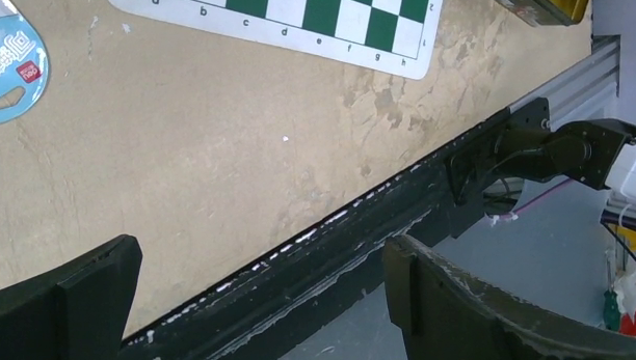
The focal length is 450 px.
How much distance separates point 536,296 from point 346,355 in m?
0.392

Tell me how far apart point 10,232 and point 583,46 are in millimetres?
741

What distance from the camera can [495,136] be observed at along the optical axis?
0.571 metres

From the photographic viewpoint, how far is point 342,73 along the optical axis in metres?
0.432

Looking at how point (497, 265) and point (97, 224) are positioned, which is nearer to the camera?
point (97, 224)

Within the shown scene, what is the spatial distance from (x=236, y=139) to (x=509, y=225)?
1.460 ft

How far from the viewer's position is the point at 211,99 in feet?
1.191

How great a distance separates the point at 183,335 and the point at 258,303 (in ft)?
0.250

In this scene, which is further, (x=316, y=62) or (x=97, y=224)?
(x=316, y=62)

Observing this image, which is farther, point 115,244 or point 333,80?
point 333,80

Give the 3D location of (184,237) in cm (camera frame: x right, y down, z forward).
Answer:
(-11.6, 4.9, 37.9)

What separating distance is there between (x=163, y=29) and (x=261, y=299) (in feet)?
0.860

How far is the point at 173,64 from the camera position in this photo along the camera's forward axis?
0.338 meters

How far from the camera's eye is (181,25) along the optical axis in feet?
1.096

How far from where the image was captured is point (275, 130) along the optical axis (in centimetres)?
40.4

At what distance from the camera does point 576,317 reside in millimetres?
849

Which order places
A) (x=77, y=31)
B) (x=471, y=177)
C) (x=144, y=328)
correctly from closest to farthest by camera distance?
(x=77, y=31)
(x=144, y=328)
(x=471, y=177)

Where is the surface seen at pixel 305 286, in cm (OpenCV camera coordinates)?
(-1.4, 11.0, 46.4)

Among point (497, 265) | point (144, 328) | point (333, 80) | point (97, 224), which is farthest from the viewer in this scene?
point (497, 265)

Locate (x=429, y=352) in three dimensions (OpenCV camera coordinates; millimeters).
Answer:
(27, 42, 112)

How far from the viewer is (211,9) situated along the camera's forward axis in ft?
1.128

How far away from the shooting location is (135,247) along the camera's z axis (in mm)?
139

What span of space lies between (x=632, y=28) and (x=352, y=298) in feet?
1.910
